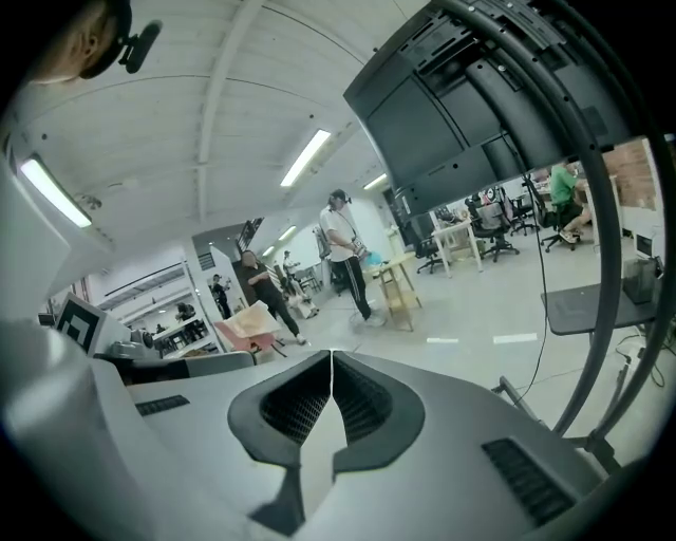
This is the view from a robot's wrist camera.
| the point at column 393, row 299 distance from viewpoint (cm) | 181 |
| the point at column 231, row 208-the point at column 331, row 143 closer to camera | point at column 331, row 143 |
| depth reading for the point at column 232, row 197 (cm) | 255 |
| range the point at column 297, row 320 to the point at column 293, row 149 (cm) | 325 |
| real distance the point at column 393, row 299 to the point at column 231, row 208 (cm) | 347 |
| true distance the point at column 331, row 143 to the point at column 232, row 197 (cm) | 204 |
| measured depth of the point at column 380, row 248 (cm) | 453 |
